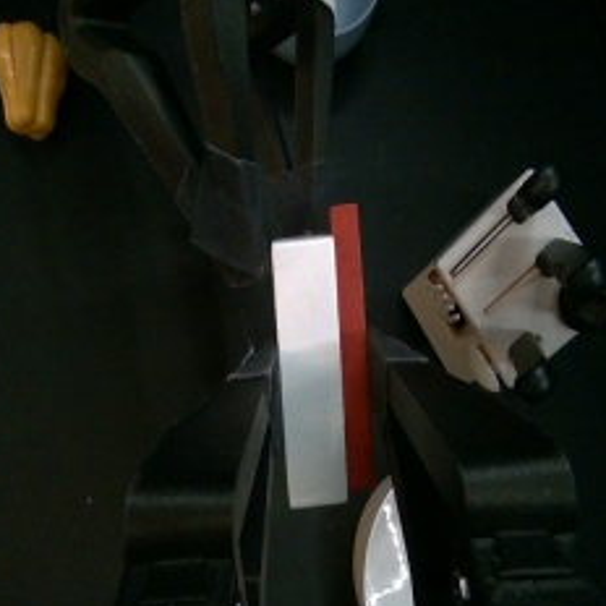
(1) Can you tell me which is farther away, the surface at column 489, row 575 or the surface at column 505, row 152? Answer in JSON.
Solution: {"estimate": "surface at column 505, row 152"}
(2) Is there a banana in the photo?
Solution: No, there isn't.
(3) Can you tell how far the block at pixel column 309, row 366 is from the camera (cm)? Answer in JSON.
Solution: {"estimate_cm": 12.8}
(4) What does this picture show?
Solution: A black gripper is around a white and red block above a dark surface, with a yellow pepper-like object, a pale holder with black-handled tools, and other items nearby.
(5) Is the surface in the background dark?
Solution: Yes, it is.
